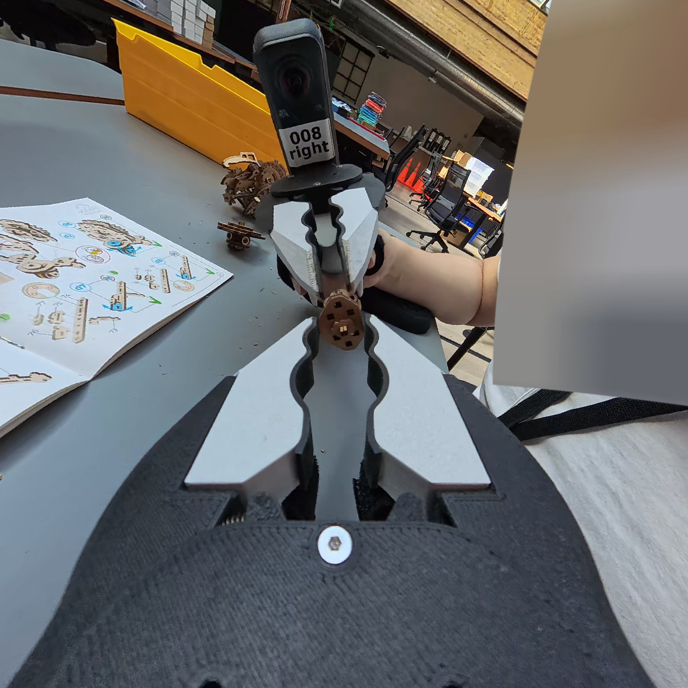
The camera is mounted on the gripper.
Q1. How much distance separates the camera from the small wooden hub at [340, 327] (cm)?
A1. about 14.6 centimeters

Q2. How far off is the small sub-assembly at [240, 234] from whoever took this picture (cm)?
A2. about 29.5 centimeters

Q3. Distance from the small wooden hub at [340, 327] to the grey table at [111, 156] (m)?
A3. about 0.391 meters

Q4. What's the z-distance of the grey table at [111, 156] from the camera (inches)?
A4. about 13.3 inches

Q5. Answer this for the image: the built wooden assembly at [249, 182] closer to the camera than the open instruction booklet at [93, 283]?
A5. no

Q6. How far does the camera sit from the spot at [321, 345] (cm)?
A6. about 26.4 centimeters

